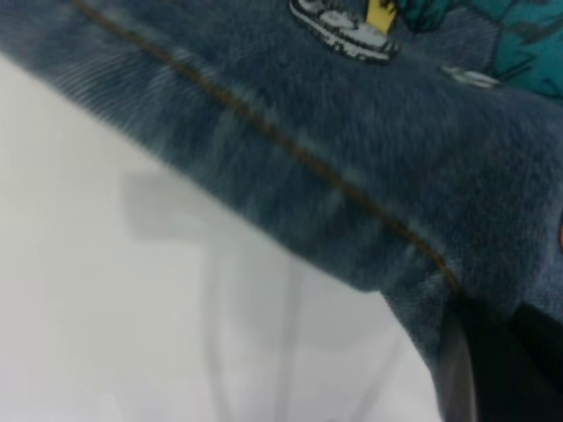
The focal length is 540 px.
Estimate the distance between the camera and pixel column 200, row 251. [cm] Approximately 17.4 centimeters
Which is further off, pixel column 6, row 189 or pixel column 438, row 311? Pixel column 6, row 189
Quick one: depth of pixel column 62, row 407 (cm)? Approximately 20.6 centimeters
What distance separates pixel column 265, row 336 from the camera (cm)? Approximately 19.5 centimeters
From pixel column 200, row 251, how far is pixel column 6, row 189 (cm)? Approximately 5.9 centimeters
